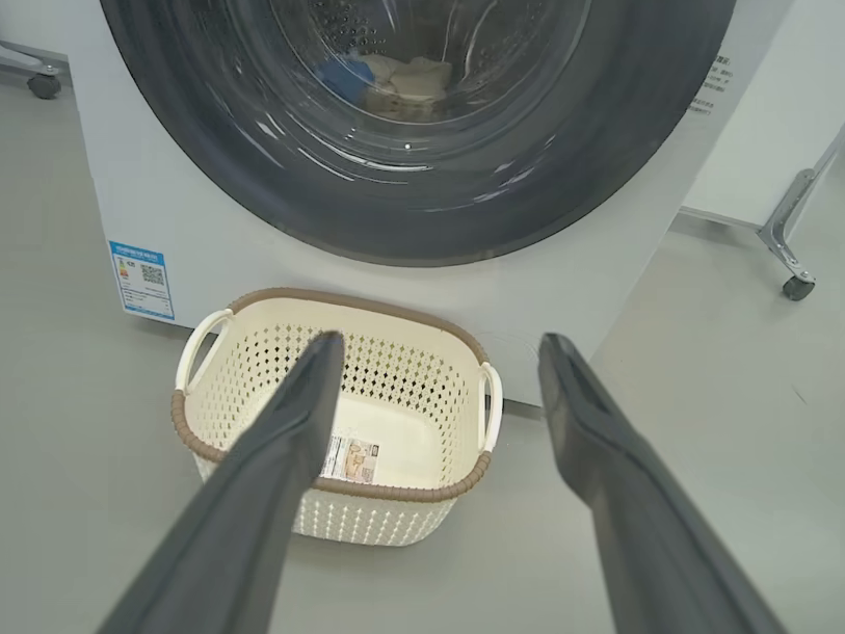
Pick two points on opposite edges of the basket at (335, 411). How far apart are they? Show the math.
Actual span ≈ 24.9 cm
Edge pixels: (311, 535), (358, 298)
Apparent span = √((358 − 311)² + (535 − 298)²) = 242 px
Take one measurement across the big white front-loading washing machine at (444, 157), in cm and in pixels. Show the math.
Actual span ≈ 60.7 cm
Edge pixels: (88, 157), (705, 157)
Apparent span = 705 − 88 = 617 px
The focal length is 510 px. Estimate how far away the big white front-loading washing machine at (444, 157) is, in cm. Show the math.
Depth = focal length × actual span / apparent span = 510 × 60.7 / 617 = 50.2 cm
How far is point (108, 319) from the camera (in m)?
0.674
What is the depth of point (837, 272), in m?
1.284
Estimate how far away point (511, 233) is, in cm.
47.2
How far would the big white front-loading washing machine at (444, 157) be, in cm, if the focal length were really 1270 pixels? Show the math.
Depth = focal length × actual span / apparent span = 1270 × 60.7 / 617 = 124.9 cm
